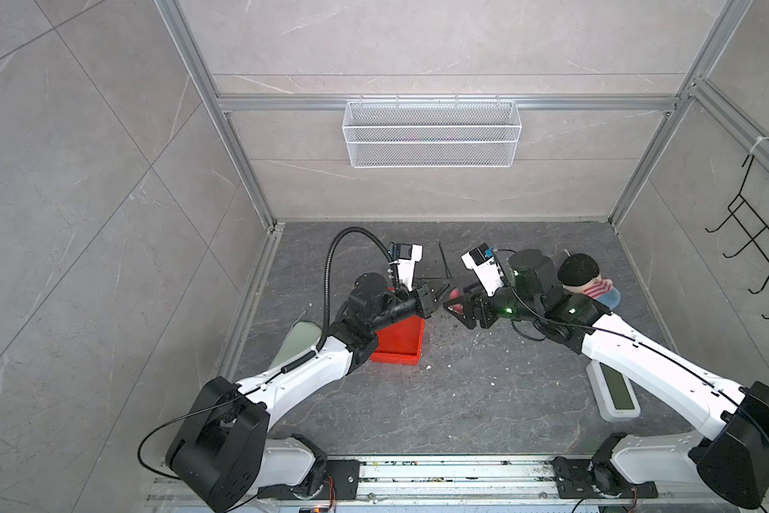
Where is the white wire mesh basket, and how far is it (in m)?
(483, 137), 0.908 m
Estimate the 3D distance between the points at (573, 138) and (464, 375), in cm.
72.7
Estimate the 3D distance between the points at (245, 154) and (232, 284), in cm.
38.1
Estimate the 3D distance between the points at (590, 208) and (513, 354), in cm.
62.3
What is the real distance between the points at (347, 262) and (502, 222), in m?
0.533
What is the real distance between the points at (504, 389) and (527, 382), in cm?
6.1
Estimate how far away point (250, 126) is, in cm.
100.4
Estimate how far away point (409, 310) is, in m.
0.691
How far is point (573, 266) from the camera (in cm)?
101.1
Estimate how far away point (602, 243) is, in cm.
118.0
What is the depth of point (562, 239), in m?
1.194
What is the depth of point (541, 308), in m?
0.581
